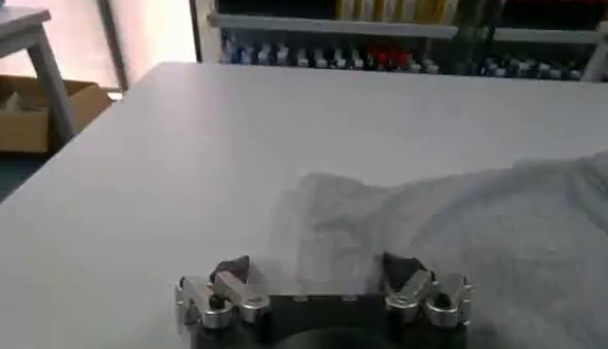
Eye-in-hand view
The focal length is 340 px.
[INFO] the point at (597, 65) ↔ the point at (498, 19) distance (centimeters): 36.1
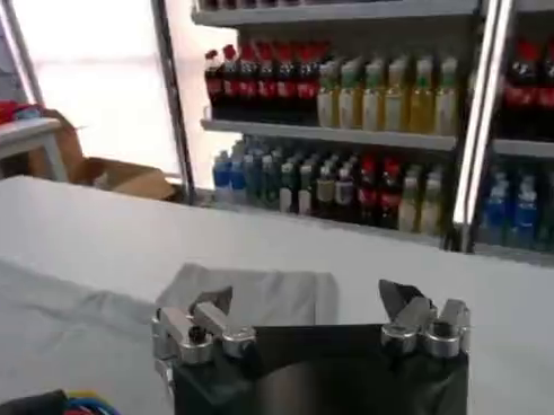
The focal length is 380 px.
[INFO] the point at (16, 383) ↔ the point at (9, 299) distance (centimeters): 13.2
